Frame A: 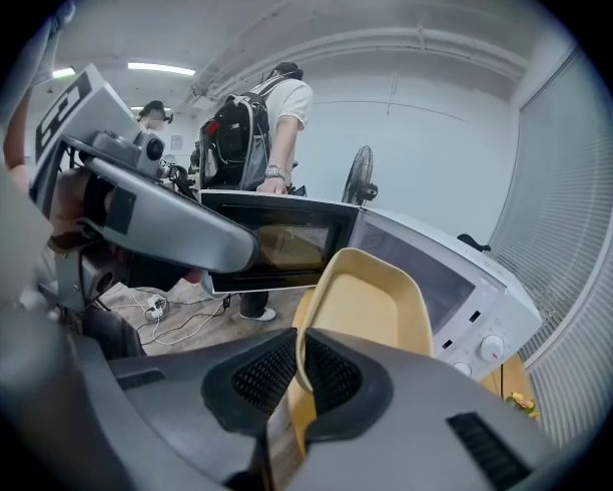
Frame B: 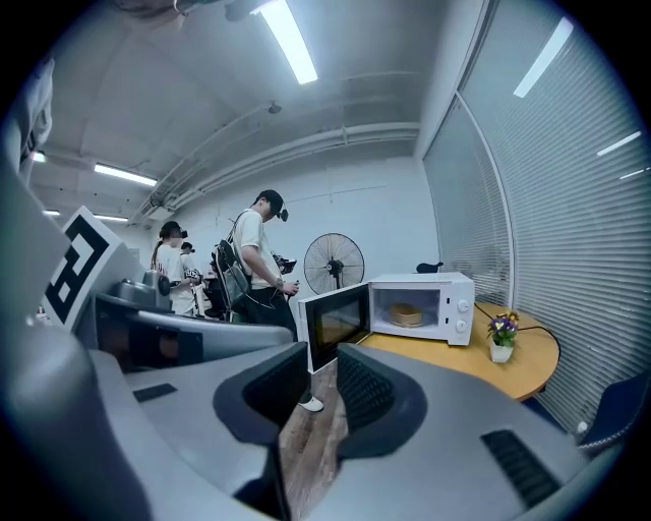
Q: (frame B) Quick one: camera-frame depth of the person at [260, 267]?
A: Its depth is about 79.9 cm.
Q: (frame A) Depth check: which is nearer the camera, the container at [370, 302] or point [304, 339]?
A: Going with point [304, 339].
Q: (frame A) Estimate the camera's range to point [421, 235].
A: 24.7 cm.
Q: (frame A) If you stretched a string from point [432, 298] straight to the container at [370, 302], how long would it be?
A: approx 34.6 cm
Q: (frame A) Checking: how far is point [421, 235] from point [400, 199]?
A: I get 150.6 cm.
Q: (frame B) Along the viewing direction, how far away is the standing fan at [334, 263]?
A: Close to 175.9 cm.
